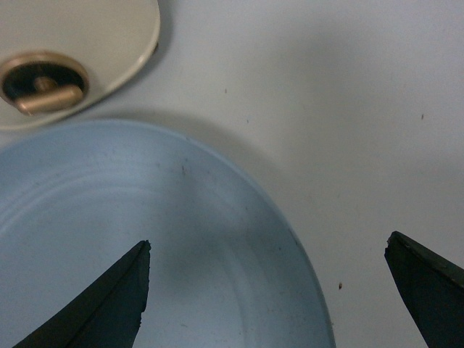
* **fingertips to the blue plate located at (145, 210):** 3.2 inches
